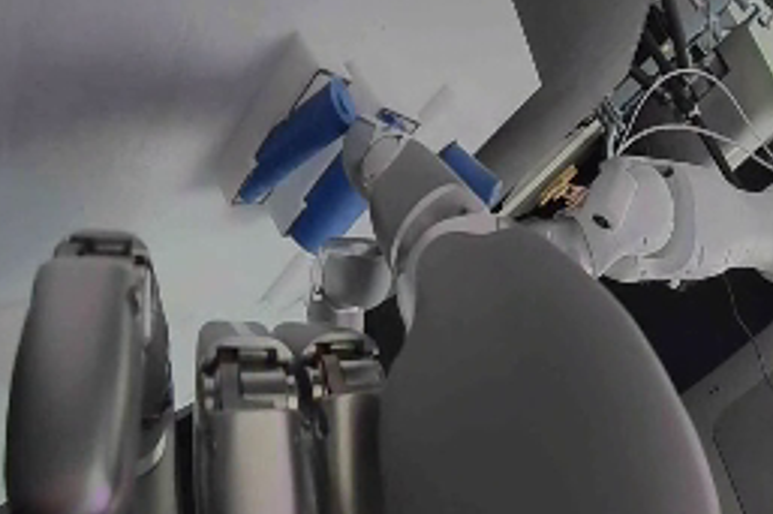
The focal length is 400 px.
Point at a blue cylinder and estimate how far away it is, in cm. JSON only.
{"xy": [320, 118], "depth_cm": 11.9}
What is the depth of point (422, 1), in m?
0.14
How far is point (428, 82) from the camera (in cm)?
19.7
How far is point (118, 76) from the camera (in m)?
0.08
